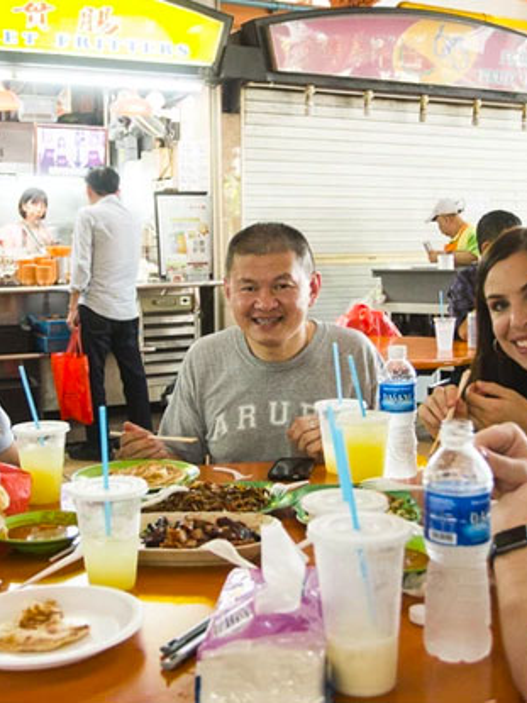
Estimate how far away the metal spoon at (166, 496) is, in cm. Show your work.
Edge pixels: (140, 507), (187, 486)
Physical span across the line of sight: about 13.0 cm
Apparent span = sqrt((187 - 140)^2 + (507 - 486)^2) = 51 px
Focal length: about 820 px
Distance from the camera = focal length * physical span / apparent span = 820 * 13.0 / 51 = 209.0 cm
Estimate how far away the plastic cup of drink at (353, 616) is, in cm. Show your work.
Edge pixels: (360, 511), (359, 698)
Physical span across the line of sight: about 26.6 cm
Apparent span = sqrt((360 - 359)^2 + (698 - 511)^2) = 187 px
Distance from the camera = focal length * physical span / apparent span = 820 * 26.6 / 187 = 116.6 cm
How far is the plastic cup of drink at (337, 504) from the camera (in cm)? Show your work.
Edge pixels: (296, 506), (388, 498)
Physical span across the line of sight: about 17.3 cm
Apparent span = sqrt((388 - 296)^2 + (506 - 498)^2) = 92 px
Distance from the camera = focal length * physical span / apparent span = 820 * 17.3 / 92 = 154.2 cm
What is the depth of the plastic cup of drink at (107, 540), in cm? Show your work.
Edge pixels: (111, 475), (111, 588)
Physical span across the line of sight: about 22.5 cm
Apparent span = 588 - 475 = 113 px
Distance from the camera = focal length * physical span / apparent span = 820 * 22.5 / 113 = 163.3 cm
